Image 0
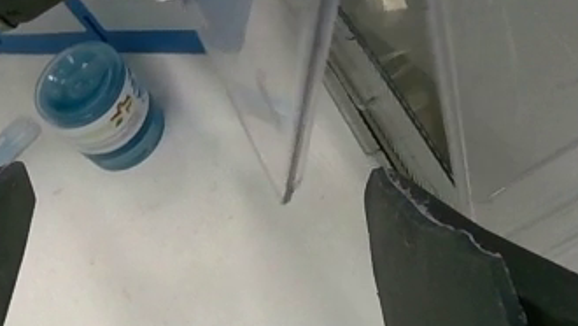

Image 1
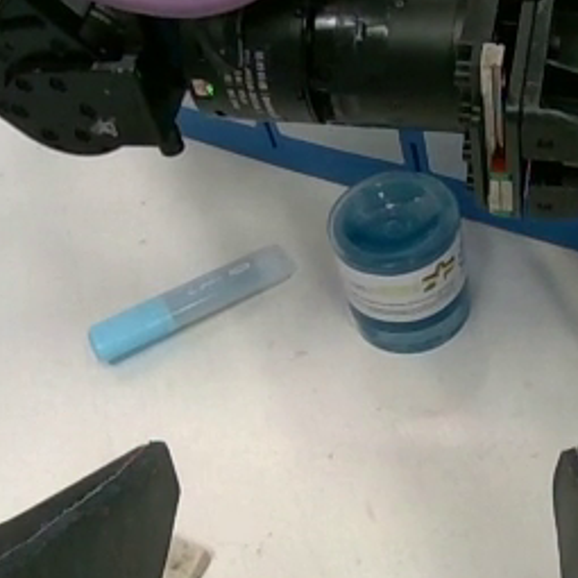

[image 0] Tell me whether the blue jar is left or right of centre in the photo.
Left
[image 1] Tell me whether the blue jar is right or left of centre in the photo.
Right
